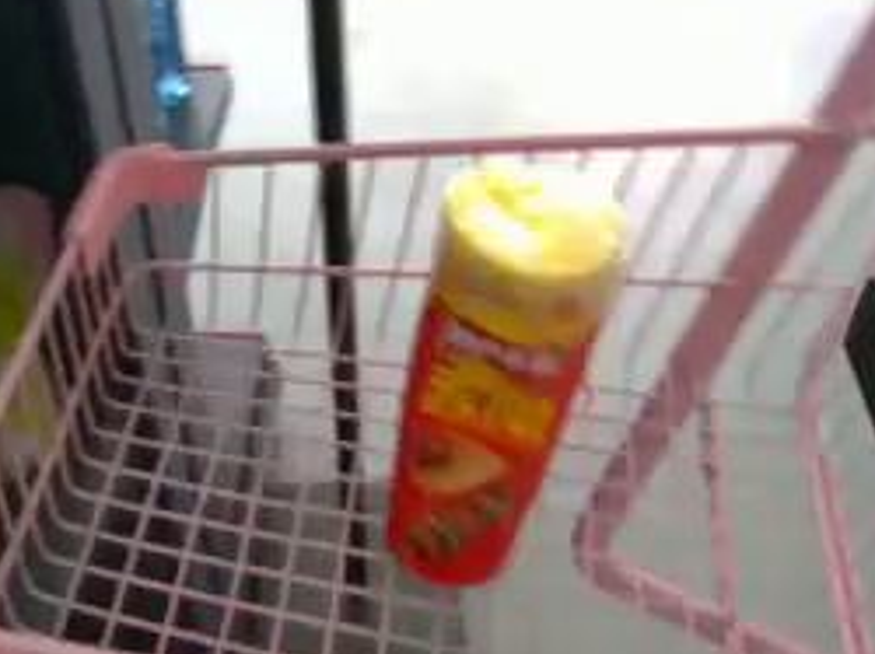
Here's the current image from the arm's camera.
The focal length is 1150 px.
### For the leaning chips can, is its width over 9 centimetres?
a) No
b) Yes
a

